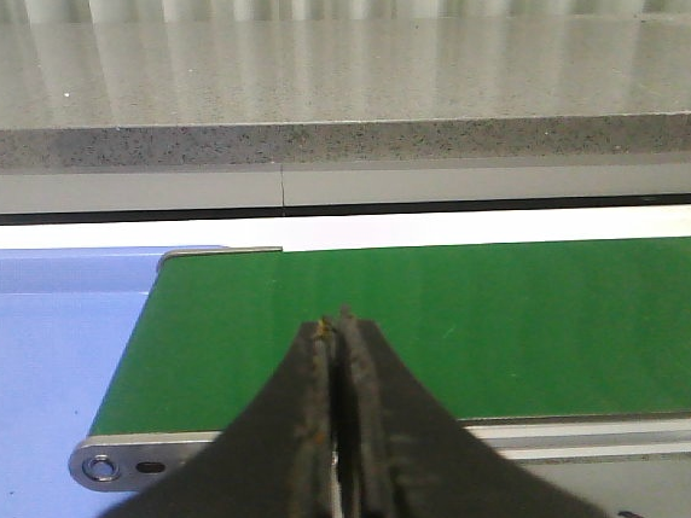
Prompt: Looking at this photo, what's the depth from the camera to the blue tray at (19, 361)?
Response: 39.2 cm

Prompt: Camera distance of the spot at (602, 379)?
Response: 28.0 cm

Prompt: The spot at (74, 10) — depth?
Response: 100.5 cm

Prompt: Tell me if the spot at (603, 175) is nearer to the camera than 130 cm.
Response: yes

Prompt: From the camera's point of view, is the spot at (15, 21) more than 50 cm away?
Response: yes

